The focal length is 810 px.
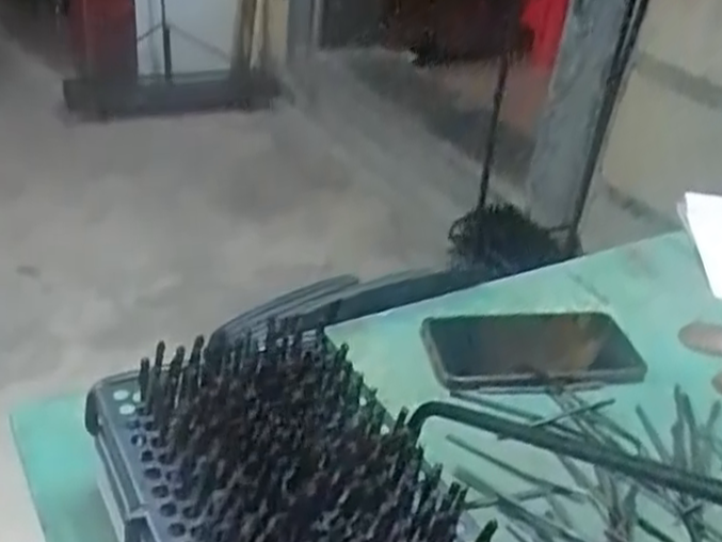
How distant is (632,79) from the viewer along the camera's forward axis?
58.70 inches

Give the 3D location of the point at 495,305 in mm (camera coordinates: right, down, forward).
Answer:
(112, 29, 690)

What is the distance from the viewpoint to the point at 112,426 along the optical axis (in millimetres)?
415

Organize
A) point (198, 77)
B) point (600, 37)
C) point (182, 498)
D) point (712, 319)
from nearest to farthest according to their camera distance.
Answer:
point (182, 498) → point (712, 319) → point (600, 37) → point (198, 77)

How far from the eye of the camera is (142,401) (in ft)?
1.387

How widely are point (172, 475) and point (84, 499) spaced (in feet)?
0.329

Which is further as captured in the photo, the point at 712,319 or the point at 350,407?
the point at 712,319

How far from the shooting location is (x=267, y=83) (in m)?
2.691

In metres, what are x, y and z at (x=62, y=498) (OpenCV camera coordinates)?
(-0.173, 0.132, 0.463)

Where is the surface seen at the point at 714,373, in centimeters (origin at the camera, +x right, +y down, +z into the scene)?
(27.6, 8.1, 65.3)

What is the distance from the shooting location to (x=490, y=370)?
0.617m

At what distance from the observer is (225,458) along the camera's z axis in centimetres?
39.1

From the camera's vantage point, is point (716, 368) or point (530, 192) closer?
point (716, 368)

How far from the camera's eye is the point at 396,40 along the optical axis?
219.6cm

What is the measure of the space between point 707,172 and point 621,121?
0.242m

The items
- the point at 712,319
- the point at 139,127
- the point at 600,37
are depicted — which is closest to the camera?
the point at 712,319

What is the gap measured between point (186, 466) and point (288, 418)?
0.178ft

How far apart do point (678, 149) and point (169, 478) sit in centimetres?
123.8

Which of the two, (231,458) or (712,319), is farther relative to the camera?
(712,319)

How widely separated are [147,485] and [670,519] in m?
0.328

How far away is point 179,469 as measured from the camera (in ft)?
1.272

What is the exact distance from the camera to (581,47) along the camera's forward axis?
4.975ft

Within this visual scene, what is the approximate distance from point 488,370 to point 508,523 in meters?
0.142
